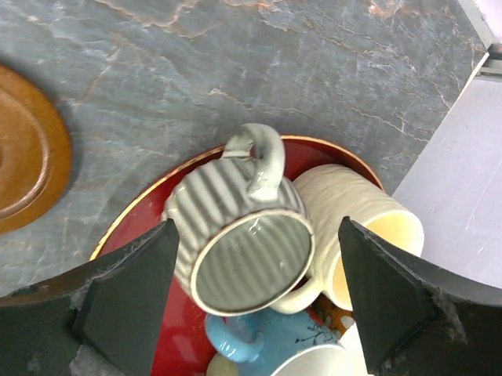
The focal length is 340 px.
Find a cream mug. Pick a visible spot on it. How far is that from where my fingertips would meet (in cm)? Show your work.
Where the fingertips would meet: pixel (258, 227), depth: about 15.0 cm
Cream mug: pixel (234, 207), depth: about 19.3 cm
Ahead = object depth - fingertip depth = 19.3 - 15.0 = 4.3 cm
Right of the fingertips: about -1.4 cm
Down from the fingertips: about -0.7 cm
Straight-line distance = sqrt(ahead^2 + right^2 + down^2) = sqrt(4.3^2 + (-1.4)^2 + (-0.7)^2) = 4.6 cm
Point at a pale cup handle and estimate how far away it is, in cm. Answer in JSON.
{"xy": [257, 136], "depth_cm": 19.2}
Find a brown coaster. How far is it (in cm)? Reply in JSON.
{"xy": [1, 146], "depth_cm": 19.6}
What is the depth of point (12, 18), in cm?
18.2
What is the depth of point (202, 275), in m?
0.204
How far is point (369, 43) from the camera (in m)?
0.280
